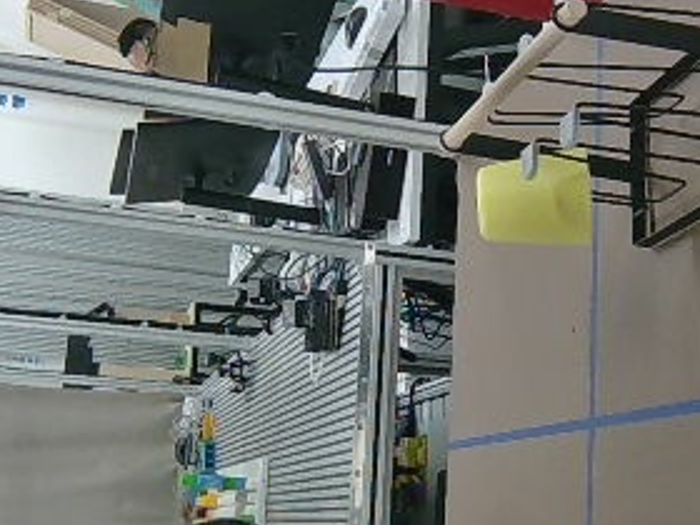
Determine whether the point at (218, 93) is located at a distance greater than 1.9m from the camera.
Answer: no
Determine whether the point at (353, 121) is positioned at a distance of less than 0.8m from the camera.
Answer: no
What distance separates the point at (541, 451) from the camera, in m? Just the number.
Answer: 1.12
